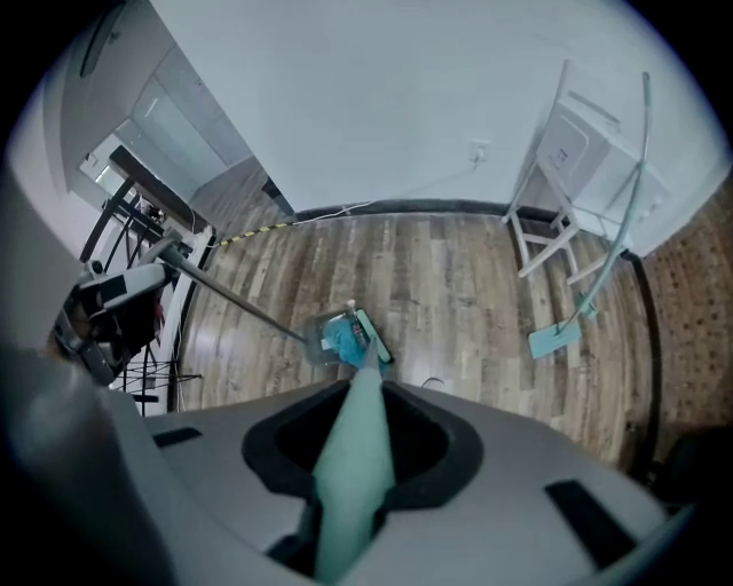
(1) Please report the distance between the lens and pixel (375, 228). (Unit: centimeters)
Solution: ~95.4 cm
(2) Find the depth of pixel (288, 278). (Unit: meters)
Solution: ~0.961 m
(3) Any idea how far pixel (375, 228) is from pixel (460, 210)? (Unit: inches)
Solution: ~19.9 in
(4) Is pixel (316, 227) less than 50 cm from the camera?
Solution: no
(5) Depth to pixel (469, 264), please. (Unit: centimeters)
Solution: ~76.9 cm
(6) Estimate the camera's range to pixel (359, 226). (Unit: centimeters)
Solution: ~98.6 cm
